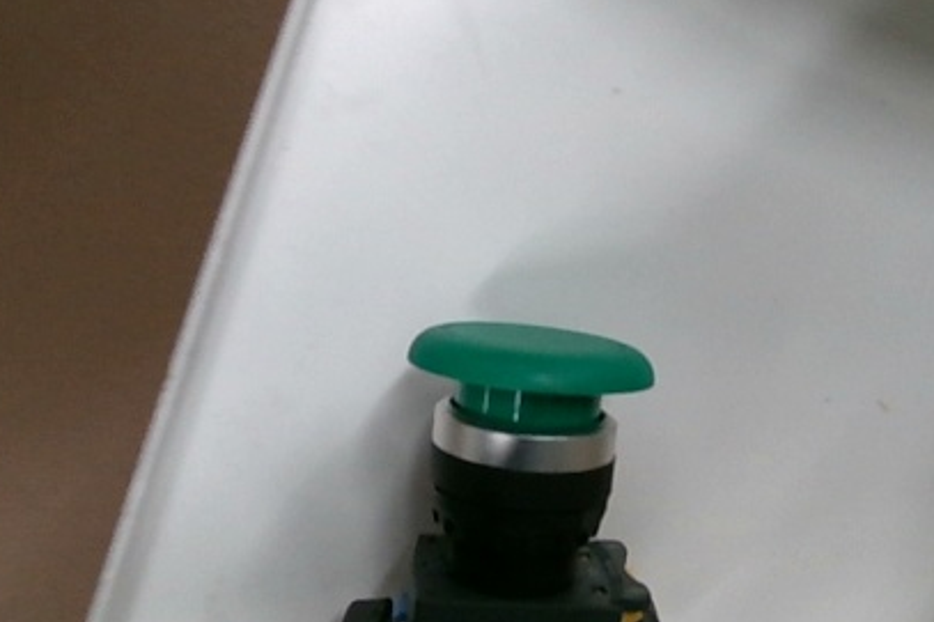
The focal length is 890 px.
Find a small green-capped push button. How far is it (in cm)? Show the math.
Pixel: (535, 379)
Endpoints: (426, 370), (643, 389)
Span in pixels = √((643 − 426)² + (389 − 370)²) = 218 px
Real span ≈ 3.1 cm
Depth = focal length × real span / span in pixels = 890 × 3.1 / 218 = 12.7 cm
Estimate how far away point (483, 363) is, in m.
0.122
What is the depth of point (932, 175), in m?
0.168
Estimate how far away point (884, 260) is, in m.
0.168
